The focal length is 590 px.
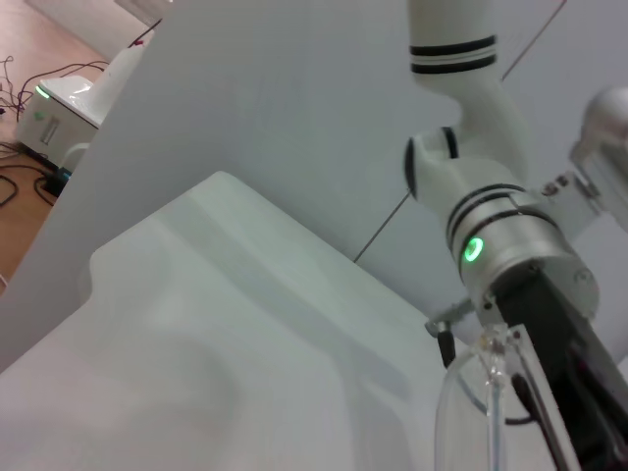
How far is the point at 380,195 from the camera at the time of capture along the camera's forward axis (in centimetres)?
74.0

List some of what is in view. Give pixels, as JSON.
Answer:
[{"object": "glasses", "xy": [491, 392]}]

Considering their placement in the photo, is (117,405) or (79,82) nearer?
(117,405)

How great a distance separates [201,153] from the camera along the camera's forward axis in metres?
0.739

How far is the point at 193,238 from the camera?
532 mm

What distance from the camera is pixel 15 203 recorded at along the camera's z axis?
152.4cm

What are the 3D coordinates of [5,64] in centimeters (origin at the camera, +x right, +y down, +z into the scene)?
(-105.8, -58.2, 201.5)

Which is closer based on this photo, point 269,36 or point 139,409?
point 139,409

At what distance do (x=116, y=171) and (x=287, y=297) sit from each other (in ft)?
1.104

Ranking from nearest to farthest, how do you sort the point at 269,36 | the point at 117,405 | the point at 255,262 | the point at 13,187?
the point at 117,405 < the point at 255,262 < the point at 269,36 < the point at 13,187

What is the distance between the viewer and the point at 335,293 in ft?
2.080

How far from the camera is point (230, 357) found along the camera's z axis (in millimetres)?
425

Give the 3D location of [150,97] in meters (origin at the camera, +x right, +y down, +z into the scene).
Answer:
(-0.206, -0.169, 0.724)

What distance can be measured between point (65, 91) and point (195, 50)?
114.7 centimetres

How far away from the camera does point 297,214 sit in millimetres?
754

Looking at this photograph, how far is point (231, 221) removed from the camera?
2.010 ft

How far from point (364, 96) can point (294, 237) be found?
18.7cm

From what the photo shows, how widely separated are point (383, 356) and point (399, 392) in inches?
1.86
